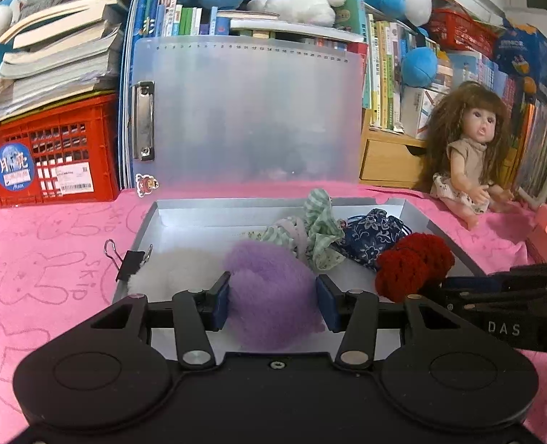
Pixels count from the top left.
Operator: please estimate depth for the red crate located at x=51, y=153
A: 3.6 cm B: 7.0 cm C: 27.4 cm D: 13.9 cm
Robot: C
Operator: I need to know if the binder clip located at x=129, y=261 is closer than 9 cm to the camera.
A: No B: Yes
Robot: A
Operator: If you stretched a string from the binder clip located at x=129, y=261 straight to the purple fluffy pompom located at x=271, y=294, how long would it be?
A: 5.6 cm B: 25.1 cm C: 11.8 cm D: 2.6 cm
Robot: C
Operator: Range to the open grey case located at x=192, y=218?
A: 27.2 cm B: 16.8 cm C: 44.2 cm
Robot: A
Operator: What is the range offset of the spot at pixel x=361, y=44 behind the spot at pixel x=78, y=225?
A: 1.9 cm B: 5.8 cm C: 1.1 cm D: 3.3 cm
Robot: B
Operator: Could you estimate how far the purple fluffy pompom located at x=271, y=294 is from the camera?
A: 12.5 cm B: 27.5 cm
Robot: A
